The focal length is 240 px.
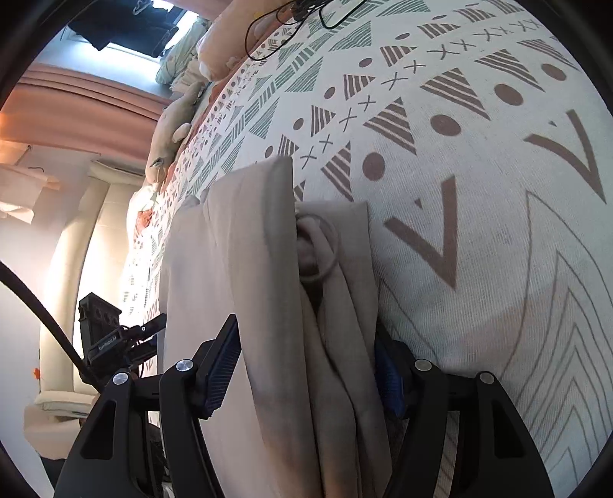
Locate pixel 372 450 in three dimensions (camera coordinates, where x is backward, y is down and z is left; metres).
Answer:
(-0.076, 0.084, -0.029)

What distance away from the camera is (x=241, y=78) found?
1.259 ft

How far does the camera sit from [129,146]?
1.189 m

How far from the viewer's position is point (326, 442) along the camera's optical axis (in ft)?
0.256

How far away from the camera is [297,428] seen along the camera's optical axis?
80 mm

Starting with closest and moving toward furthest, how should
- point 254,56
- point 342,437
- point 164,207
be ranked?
point 342,437 → point 254,56 → point 164,207

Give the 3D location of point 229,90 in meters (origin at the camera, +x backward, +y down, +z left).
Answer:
(-0.420, -0.354, 0.164)

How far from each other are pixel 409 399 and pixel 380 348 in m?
0.028

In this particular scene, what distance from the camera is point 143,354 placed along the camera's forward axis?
241mm

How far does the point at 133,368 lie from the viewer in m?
0.226

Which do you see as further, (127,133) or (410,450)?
(127,133)

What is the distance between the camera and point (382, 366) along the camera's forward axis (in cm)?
8.4

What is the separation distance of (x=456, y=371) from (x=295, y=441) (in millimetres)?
70

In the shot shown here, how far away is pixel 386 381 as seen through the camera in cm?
8.0

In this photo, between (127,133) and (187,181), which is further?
(127,133)

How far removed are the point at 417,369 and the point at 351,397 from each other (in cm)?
3.1

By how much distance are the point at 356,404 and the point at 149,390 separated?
81 millimetres
